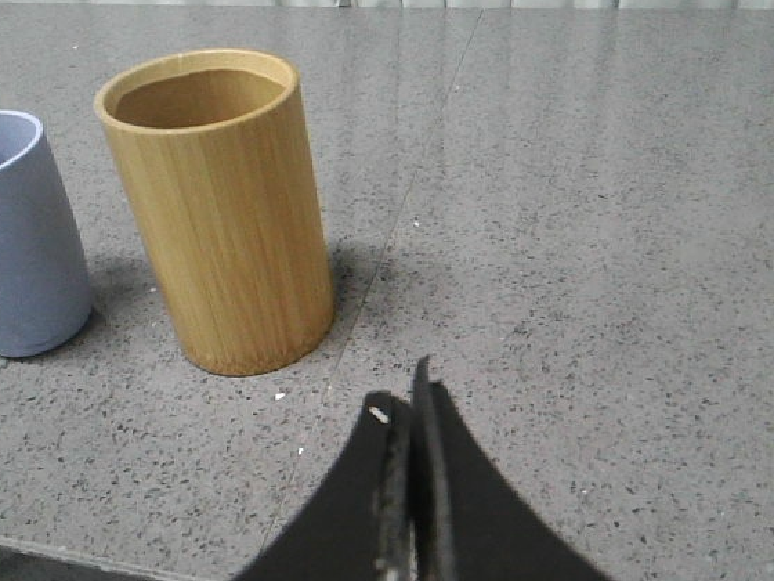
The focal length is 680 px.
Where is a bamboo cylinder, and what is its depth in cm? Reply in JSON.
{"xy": [220, 94], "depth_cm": 32.0}
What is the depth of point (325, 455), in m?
0.286
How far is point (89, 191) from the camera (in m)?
0.474
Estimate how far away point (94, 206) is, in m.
0.458
